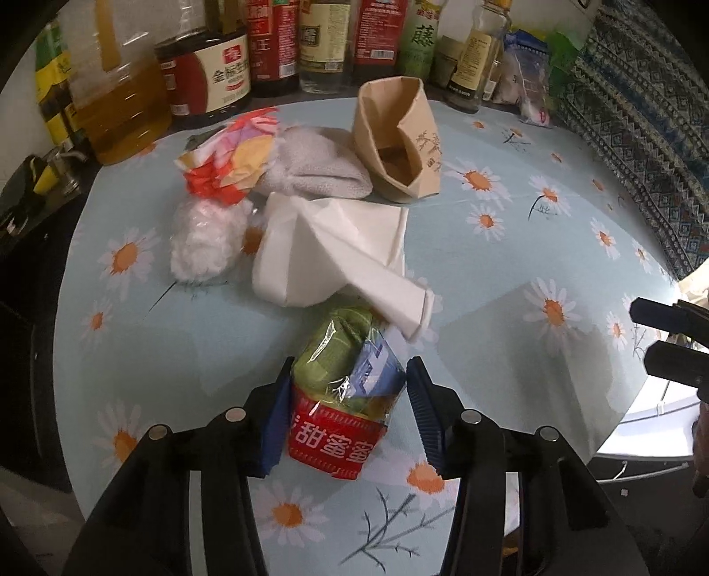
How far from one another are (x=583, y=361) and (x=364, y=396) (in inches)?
7.17

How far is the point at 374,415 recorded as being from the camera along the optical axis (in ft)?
0.335

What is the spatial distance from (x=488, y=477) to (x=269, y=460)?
63 millimetres

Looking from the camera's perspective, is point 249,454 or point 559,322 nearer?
point 249,454

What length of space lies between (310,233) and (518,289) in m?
0.151

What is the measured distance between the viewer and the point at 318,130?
0.151m

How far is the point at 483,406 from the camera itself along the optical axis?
0.446ft

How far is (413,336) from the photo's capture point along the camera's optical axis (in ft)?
0.383

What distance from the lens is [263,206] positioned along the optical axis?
0.584 feet

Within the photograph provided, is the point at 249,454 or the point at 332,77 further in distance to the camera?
the point at 332,77

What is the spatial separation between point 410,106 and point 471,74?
21.4cm

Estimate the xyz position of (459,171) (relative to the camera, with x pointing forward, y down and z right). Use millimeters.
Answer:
(221, -115, 95)

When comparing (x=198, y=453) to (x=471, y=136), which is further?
(x=471, y=136)

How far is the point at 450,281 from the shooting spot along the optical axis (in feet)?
0.552

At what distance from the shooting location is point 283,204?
0.375 ft

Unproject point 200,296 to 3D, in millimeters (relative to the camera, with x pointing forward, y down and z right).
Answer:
(146, 0, -93)

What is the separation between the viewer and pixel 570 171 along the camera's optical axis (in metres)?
0.277

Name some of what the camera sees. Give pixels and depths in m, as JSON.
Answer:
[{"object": "flattened brown paper bag", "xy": [399, 142], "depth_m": 0.138}, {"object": "crumpled white paper sheet", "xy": [336, 252], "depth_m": 0.107}, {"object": "scrunched multicoloured wrapper", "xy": [231, 160], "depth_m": 0.106}]
